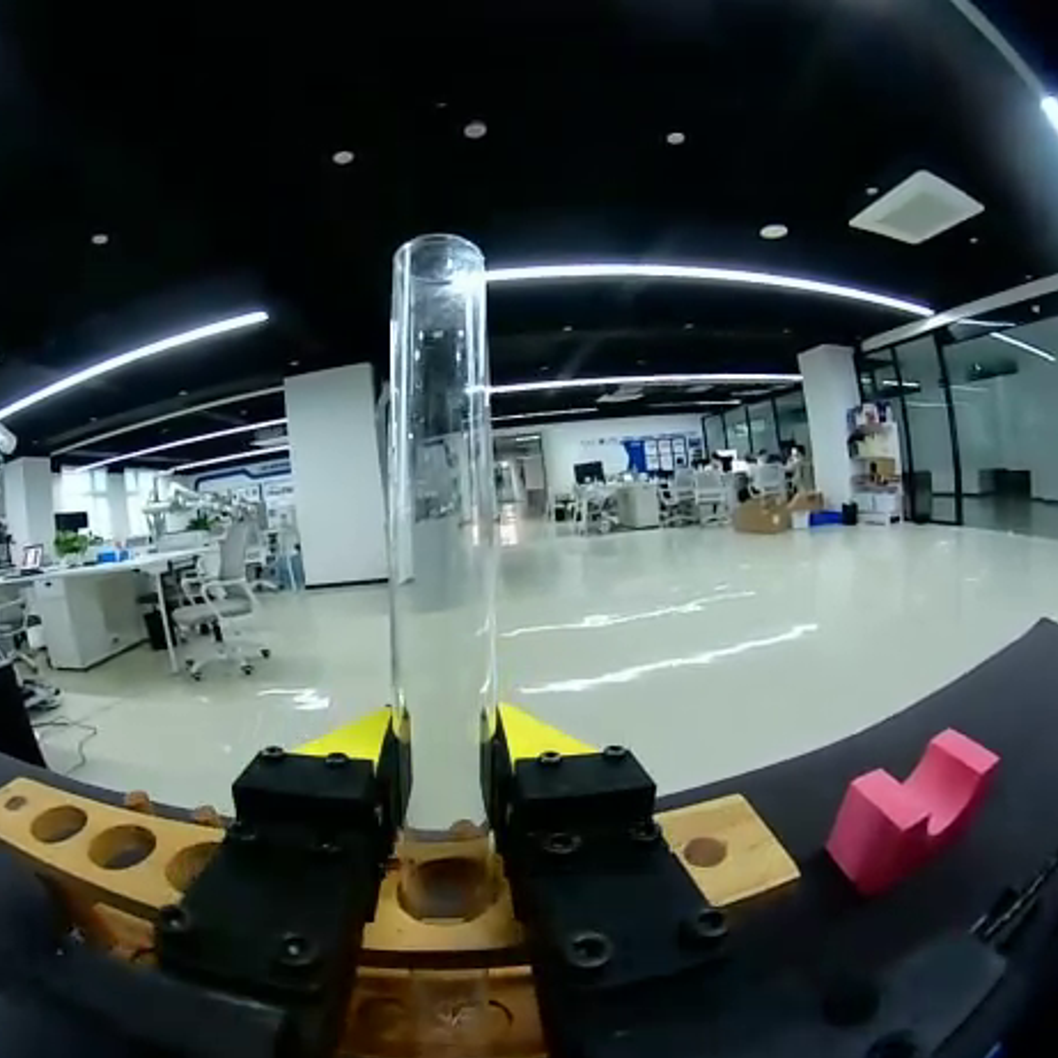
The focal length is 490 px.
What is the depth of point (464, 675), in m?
0.092
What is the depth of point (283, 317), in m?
3.678
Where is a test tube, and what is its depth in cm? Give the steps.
Position in the image: (439, 441)
Edge pixels: (391, 576), (494, 576)
Size in the image = 494 - 391 = 103 px
True size ≈ 2.0 cm
Distance from the camera = focal length · true size / size in the image = 490 · 2.0 / 103 = 9.5 cm
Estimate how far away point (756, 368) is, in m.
5.156
